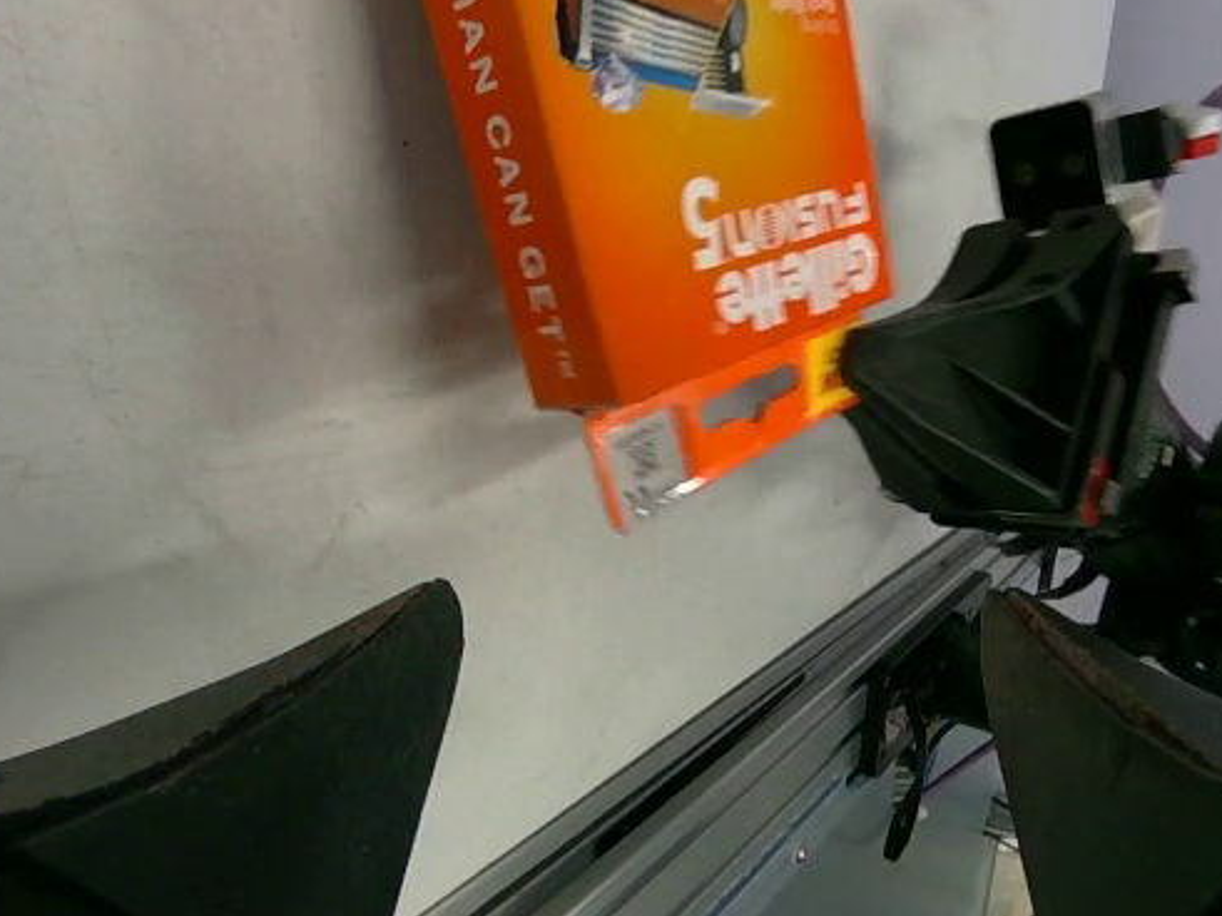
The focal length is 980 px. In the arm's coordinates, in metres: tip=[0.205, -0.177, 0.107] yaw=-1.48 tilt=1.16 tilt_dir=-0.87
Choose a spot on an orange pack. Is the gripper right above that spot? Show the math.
Orange pack: at (643, 36)
Going straight down, the gripper lands at: (306, 496)
Gap right in the picture ~ 0.038 m
Gap up in the picture ~ 0.084 m
Picture right, in the arm's axes = (cos(yaw), sin(yaw)) = (cos(-1.48), sin(-1.48)) = (0.091, -0.996)
Picture up, in the arm's axes = (-sin(yaw), cos(yaw)) = (0.996, 0.091)
Move = gap right * picture right + gap up * picture up = 0.038 * (0.091, -0.996) + 0.084 * (0.996, 0.091) = (0.087, -0.030) m
Target = tip + move = (0.205, -0.177) + (0.087, -0.030) = (0.292, -0.207) m
Distance to move = sqrt(0.087**2 + (-0.030)**2) = 0.092 m
Lined up (within 0.02 m)? 0.092 >= 0.02, so no
